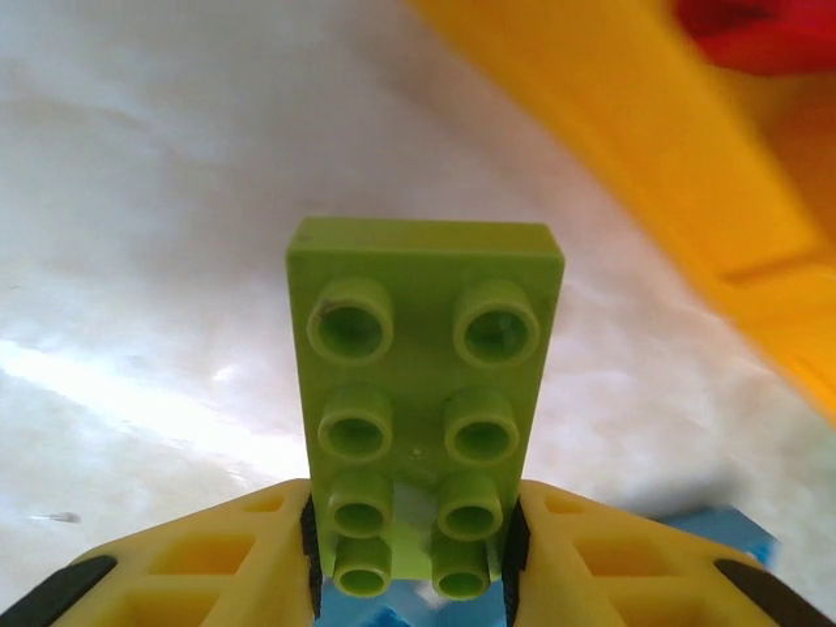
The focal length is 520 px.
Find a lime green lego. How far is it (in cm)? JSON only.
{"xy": [425, 379], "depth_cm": 6.8}
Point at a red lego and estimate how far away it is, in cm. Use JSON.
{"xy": [771, 26], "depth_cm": 10.4}
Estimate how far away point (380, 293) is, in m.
0.061
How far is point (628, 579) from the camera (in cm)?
6.0
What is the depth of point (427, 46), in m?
0.119
